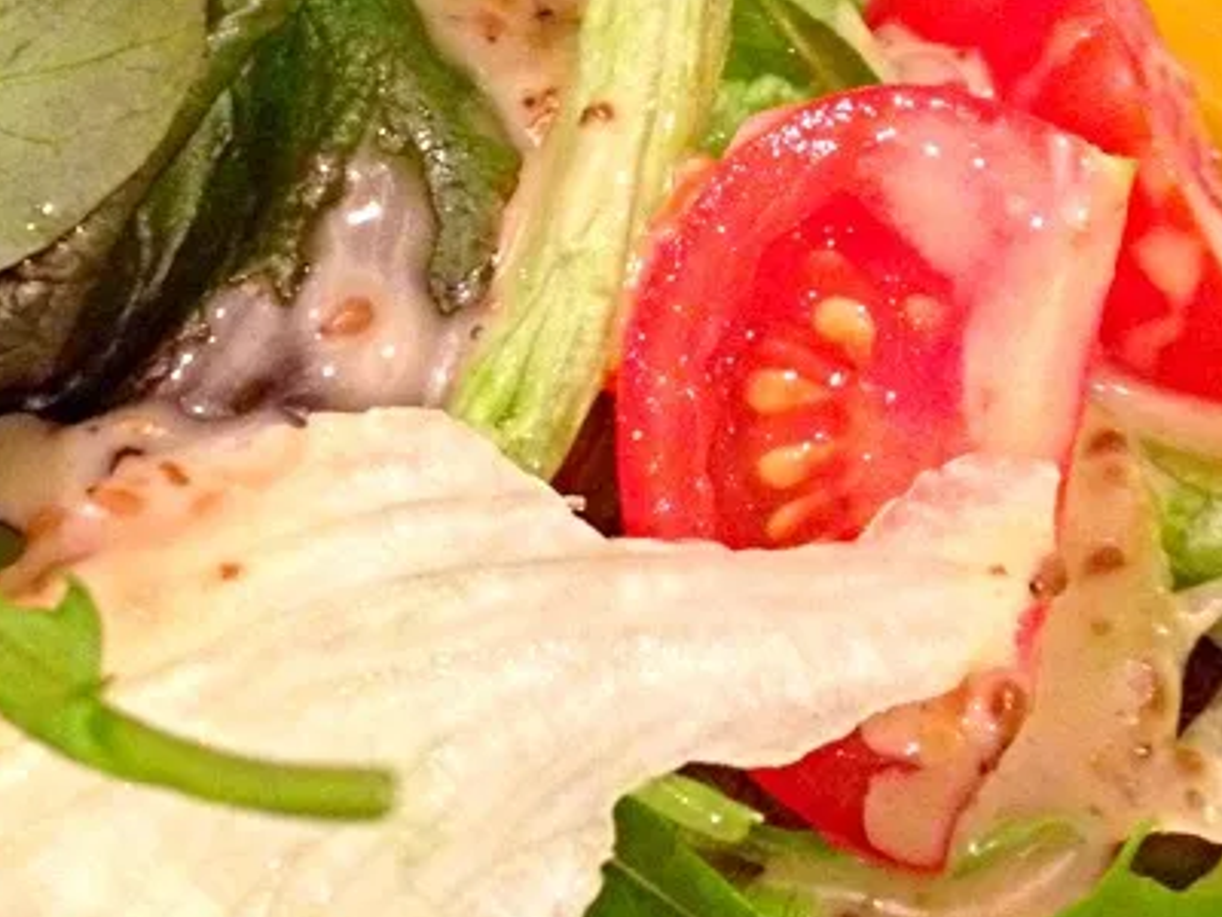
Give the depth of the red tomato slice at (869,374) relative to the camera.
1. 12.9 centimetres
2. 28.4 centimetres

2

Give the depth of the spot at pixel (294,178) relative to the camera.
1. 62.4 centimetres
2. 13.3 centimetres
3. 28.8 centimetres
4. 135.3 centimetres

3

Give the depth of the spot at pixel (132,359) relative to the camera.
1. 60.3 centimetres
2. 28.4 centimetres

2

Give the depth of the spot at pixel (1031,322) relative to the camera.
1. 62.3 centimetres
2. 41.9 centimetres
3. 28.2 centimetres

3

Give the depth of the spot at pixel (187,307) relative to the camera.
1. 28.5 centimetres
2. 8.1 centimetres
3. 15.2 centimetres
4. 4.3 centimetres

1

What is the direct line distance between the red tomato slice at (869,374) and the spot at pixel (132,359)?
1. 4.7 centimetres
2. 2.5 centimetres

1

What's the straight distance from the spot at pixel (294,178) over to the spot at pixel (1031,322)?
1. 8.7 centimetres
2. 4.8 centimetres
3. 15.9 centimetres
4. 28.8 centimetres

2

